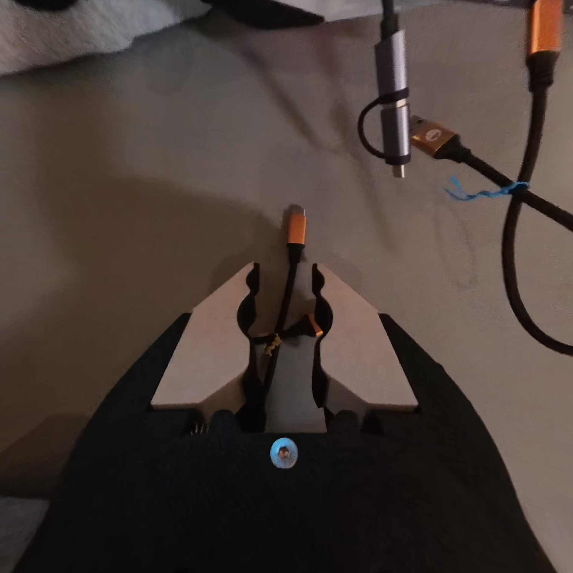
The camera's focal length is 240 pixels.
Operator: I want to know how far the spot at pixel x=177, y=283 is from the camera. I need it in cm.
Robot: 15.6
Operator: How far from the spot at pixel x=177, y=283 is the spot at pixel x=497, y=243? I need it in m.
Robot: 0.229
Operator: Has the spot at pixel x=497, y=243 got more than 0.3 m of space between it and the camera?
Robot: No
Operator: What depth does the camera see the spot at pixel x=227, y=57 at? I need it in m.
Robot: 0.187
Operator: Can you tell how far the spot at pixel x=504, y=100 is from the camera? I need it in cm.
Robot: 20.0
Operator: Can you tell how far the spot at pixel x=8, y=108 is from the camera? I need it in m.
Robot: 0.167
